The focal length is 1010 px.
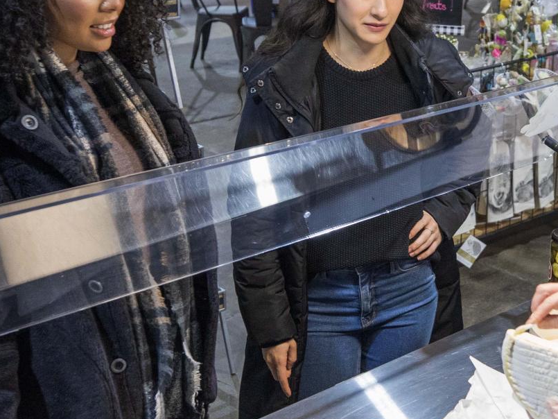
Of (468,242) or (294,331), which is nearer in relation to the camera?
(294,331)

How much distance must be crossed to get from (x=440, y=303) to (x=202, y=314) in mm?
875

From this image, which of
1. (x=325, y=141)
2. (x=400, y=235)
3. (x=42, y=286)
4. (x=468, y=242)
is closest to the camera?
(x=42, y=286)

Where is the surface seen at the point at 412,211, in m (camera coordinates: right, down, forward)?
(0.32, 0.00, 2.39)

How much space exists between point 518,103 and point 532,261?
3.11 m

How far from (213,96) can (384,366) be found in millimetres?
6043

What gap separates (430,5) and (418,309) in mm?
2356

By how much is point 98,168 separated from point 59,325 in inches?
12.5

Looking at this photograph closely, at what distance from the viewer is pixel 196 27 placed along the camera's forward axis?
902 centimetres

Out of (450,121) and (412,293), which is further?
(412,293)

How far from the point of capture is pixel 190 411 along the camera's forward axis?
2.05 m

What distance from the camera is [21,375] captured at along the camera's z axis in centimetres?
180

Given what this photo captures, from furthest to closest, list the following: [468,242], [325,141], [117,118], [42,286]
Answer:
1. [468,242]
2. [117,118]
3. [325,141]
4. [42,286]

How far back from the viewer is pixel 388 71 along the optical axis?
2487 millimetres

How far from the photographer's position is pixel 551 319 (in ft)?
5.40

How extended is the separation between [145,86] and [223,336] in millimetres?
1628

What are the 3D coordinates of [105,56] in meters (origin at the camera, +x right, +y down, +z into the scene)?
(-0.34, -0.30, 2.03)

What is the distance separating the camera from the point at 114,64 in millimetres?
2035

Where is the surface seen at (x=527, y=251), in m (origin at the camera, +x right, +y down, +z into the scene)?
(1.27, 0.21, 5.10)

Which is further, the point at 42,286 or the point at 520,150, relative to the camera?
the point at 520,150

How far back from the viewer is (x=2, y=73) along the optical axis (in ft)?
5.91

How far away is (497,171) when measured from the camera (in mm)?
2044

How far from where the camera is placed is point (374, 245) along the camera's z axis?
2.36 meters
